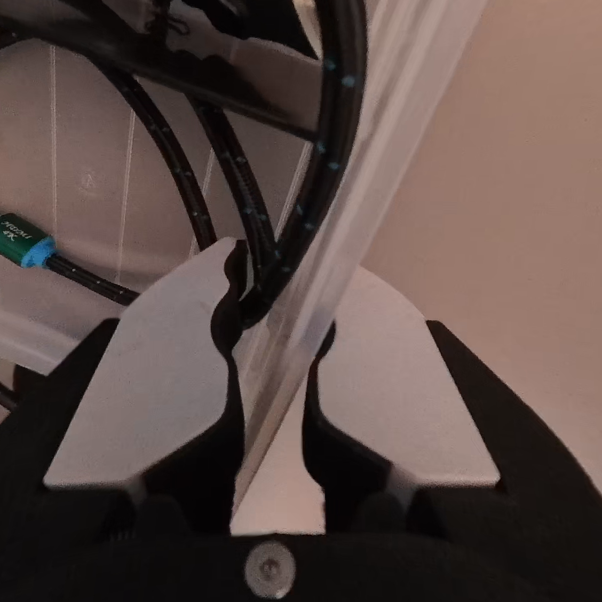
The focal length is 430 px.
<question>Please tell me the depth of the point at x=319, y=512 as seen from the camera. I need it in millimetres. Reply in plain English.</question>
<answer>Seen from the camera, the point at x=319, y=512 lies at a depth of 297mm.</answer>
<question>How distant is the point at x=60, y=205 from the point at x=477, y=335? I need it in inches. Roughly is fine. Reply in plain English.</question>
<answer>The Euclidean distance from the point at x=477, y=335 to the point at x=60, y=205 measures 8in.</answer>
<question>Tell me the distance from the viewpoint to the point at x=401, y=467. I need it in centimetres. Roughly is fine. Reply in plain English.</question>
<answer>Measured from the camera, the point at x=401, y=467 is 7cm away.</answer>
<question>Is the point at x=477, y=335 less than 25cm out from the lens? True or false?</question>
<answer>True.</answer>
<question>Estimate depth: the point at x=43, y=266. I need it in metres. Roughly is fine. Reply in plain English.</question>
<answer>Measured from the camera, the point at x=43, y=266 is 0.20m away.</answer>
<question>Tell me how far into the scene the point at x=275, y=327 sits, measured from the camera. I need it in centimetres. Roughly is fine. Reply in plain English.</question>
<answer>The depth of the point at x=275, y=327 is 11cm.</answer>
